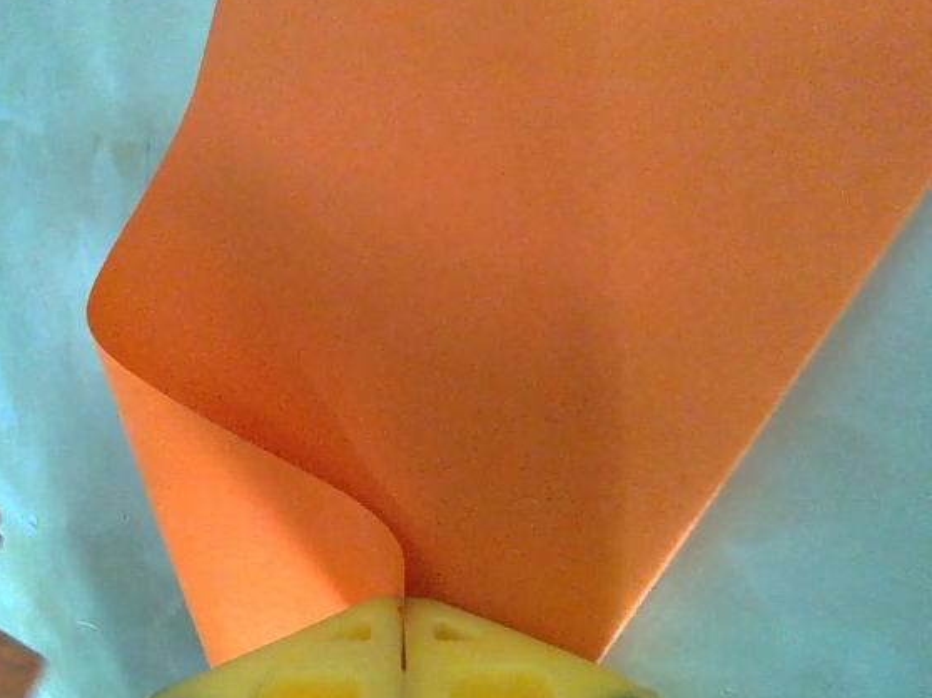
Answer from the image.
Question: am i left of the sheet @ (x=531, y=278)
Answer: yes

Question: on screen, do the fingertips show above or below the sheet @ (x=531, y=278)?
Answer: below

